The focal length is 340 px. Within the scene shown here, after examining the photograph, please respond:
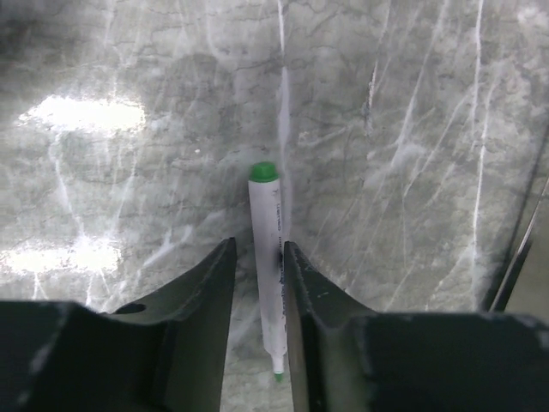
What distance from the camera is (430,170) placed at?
16.9 cm

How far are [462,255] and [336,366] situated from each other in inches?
6.91

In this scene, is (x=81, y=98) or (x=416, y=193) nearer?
(x=81, y=98)

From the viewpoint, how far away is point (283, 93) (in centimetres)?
14.1

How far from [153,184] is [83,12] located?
6.5cm

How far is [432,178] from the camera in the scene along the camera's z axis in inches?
6.70

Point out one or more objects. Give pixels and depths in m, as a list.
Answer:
- green-ended white pen (268, 257): 0.149 m

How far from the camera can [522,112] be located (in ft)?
0.57

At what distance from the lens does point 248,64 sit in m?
0.14

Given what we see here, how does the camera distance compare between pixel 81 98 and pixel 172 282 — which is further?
pixel 81 98

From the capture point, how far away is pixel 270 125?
0.471 feet

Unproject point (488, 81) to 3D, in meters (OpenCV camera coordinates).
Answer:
(0.106, -0.062, 0.164)

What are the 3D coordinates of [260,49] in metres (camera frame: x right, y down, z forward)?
(-0.005, -0.064, 0.135)

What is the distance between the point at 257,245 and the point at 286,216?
0.064 ft

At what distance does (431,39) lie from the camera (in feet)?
0.50

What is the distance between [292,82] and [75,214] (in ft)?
0.34

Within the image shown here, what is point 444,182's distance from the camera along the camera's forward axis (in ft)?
0.57

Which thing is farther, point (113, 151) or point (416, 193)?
point (416, 193)
